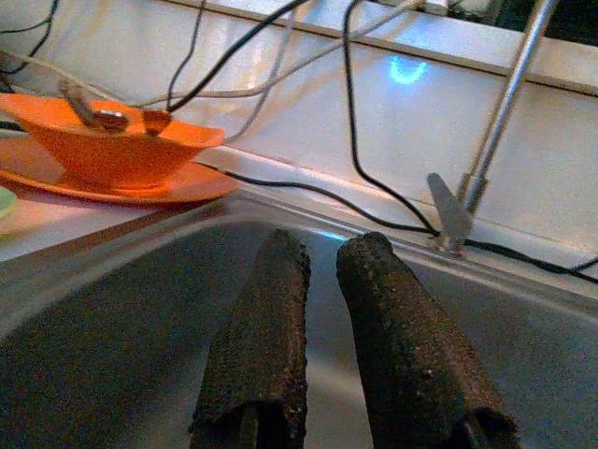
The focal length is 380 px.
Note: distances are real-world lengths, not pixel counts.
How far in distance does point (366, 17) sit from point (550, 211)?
0.303m

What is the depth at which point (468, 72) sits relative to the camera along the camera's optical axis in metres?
0.414

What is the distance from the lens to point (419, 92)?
0.431 m

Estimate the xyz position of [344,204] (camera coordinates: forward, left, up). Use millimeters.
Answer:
(463, -56, 21)

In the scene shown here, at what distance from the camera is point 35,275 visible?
0.192 meters

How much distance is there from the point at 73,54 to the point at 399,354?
2.069ft

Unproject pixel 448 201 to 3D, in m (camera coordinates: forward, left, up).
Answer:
(0.366, -0.147, 0.019)

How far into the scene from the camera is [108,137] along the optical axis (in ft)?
0.909

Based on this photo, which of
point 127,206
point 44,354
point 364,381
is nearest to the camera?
point 364,381

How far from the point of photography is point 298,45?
0.442m

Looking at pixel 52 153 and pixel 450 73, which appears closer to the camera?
pixel 52 153

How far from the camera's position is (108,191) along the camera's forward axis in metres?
0.323

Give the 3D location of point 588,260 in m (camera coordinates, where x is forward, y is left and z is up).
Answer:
(0.423, -0.329, -0.044)

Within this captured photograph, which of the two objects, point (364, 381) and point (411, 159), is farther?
point (411, 159)

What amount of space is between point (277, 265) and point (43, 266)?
179 mm

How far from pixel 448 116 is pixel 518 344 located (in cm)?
25.3

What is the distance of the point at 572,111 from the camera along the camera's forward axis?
0.397 meters

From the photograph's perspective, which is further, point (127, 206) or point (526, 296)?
point (526, 296)

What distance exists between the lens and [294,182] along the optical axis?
0.481 meters

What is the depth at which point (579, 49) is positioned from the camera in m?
0.360

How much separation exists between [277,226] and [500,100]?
0.833ft

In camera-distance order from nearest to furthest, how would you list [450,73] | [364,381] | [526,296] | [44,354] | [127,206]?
[364,381], [44,354], [127,206], [526,296], [450,73]

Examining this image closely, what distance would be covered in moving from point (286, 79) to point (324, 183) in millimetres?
134
